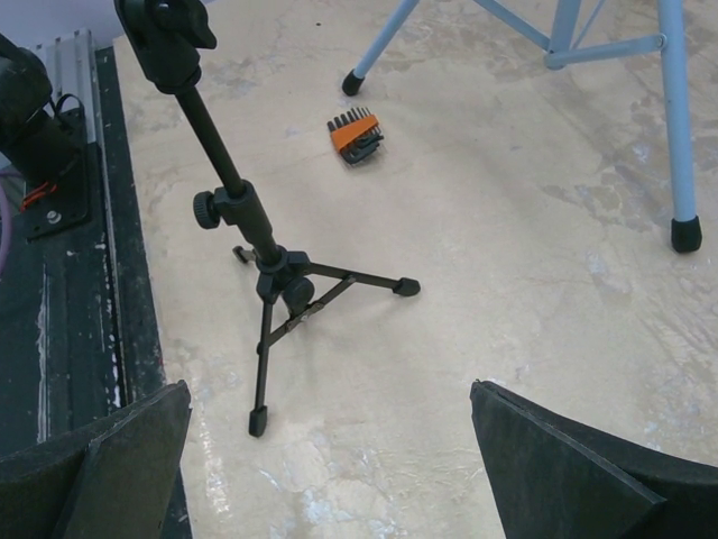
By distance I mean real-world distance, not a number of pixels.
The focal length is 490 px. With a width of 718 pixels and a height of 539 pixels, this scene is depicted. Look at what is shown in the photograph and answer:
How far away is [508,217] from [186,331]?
29.8cm

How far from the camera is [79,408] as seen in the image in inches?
15.06

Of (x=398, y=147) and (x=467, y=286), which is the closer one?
(x=467, y=286)

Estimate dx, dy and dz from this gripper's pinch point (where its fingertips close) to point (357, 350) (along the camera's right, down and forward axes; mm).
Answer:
(7, 26, 238)

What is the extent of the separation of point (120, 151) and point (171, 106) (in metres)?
0.085

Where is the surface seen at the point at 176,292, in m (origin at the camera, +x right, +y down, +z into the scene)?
(-0.168, 0.021, 0.439)

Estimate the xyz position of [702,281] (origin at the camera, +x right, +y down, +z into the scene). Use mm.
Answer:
(260, 9, 377)

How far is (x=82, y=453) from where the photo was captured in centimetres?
8.3

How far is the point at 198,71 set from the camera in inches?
7.98

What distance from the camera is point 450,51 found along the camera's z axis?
0.568 meters

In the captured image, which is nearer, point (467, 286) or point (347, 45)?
point (467, 286)

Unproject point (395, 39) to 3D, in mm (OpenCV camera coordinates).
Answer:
(44, -279, 596)

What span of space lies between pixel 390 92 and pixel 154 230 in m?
0.295

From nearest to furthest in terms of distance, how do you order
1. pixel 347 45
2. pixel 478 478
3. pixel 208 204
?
pixel 208 204, pixel 478 478, pixel 347 45

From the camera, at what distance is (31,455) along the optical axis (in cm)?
8.2

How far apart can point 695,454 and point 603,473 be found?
30.7 centimetres

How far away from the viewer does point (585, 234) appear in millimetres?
413

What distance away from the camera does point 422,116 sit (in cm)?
51.8

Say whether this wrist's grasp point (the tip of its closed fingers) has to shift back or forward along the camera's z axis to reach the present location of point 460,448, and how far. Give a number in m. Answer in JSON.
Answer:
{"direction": "forward", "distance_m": 0.189}

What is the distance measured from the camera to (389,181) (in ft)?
1.556

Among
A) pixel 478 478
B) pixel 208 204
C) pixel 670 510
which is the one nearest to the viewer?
pixel 670 510

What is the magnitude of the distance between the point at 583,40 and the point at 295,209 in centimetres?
37.3

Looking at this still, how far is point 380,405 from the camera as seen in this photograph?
357mm

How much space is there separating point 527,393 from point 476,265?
0.369 ft

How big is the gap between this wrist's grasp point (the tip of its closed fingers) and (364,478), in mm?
214

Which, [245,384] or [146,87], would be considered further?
[146,87]

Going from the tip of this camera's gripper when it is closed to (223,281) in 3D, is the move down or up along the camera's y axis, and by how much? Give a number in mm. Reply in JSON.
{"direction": "up", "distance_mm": 27}
